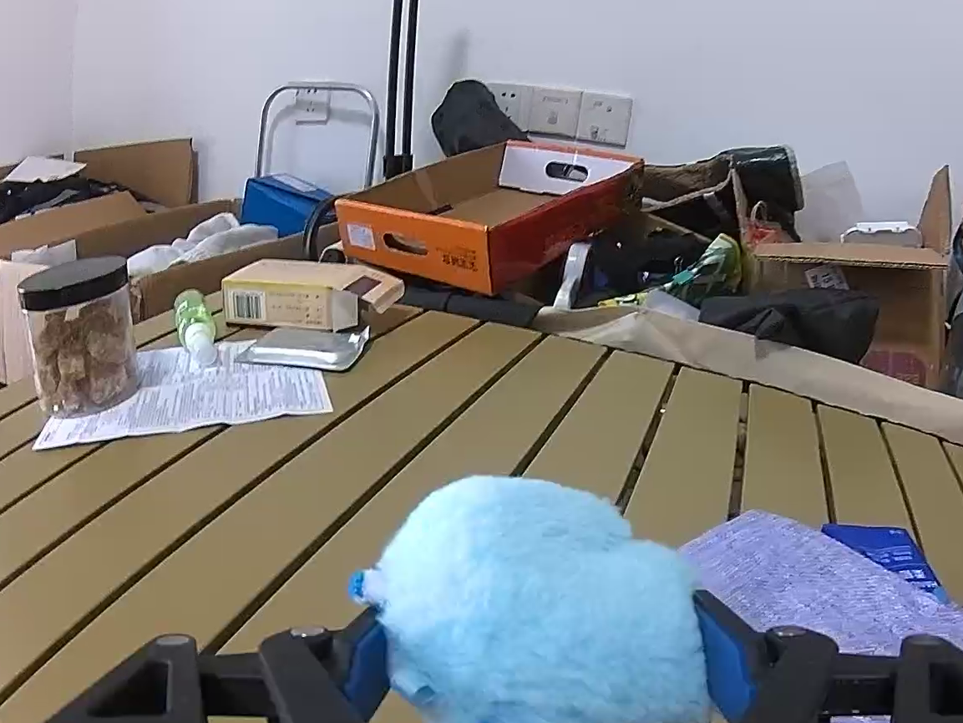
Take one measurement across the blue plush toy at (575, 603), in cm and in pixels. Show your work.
Real span ~ 6.7 cm
Edge pixels: (389, 651), (691, 574)
Span in pixels = sqrt((691 - 389)**2 + (651 - 574)**2) = 312 px
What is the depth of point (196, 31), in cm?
102.8
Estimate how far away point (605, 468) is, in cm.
36.2
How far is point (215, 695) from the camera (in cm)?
8.5
